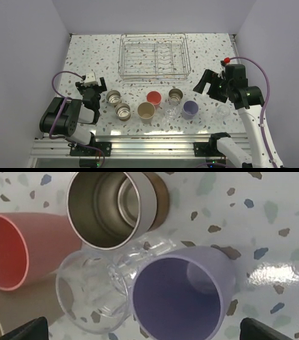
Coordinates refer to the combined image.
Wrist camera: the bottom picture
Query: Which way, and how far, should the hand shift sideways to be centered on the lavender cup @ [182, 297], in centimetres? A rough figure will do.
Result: For the lavender cup @ [182, 297]: 4 centimetres to the right.
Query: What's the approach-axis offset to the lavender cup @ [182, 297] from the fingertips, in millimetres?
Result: About 116 millimetres, forward only.
